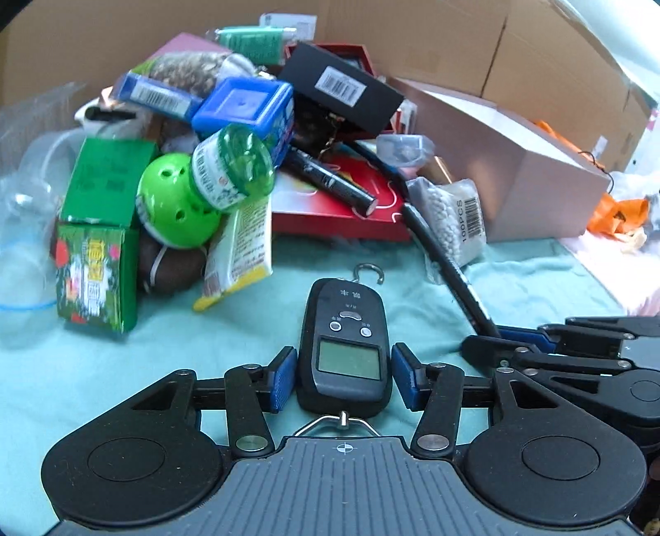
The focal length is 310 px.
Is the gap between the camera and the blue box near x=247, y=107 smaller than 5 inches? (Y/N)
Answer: N
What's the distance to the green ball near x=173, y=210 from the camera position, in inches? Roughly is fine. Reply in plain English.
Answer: In camera coordinates, the green ball near x=173, y=210 has a depth of 6 inches.
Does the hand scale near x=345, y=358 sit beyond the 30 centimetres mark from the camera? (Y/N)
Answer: N
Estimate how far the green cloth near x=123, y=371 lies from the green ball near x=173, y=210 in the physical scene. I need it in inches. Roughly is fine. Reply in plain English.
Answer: Taking depth into account, the green ball near x=173, y=210 and the green cloth near x=123, y=371 are 4 inches apart.
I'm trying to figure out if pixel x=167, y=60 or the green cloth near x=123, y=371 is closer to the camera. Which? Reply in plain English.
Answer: For pixel x=167, y=60 versus the green cloth near x=123, y=371, closer to the camera is the green cloth near x=123, y=371.
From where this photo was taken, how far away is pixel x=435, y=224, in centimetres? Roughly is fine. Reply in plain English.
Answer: Pixel x=435, y=224 has a depth from the camera of 24 centimetres.
